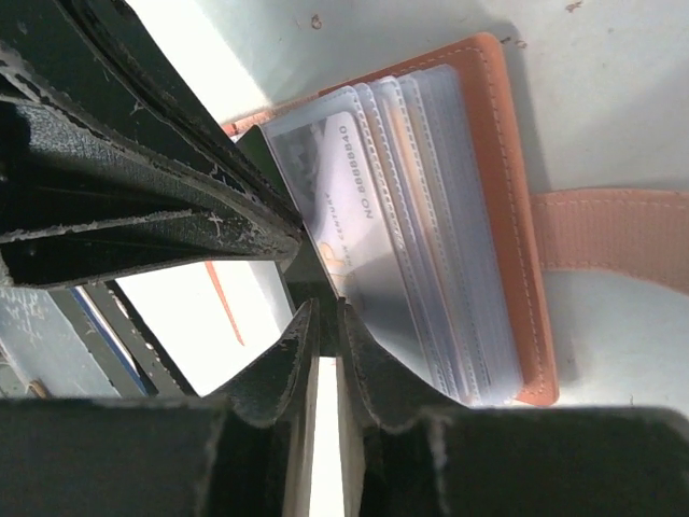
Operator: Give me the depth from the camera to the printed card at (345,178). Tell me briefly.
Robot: Maybe 12.3 centimetres.
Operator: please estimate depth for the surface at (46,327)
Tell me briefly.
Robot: 47.1 centimetres or so.
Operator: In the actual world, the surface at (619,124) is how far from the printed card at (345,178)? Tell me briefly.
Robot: About 6.4 centimetres.
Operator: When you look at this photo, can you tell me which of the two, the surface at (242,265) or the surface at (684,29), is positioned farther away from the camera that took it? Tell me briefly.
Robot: The surface at (242,265), by depth.
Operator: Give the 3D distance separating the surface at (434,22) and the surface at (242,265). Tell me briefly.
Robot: Somewhere around 13.5 centimetres.
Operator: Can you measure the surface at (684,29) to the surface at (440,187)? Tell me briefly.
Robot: Straight line: 5.5 centimetres.
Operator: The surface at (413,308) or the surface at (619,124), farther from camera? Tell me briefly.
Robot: the surface at (413,308)
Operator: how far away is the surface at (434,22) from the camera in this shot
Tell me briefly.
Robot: It's 11.8 centimetres away.
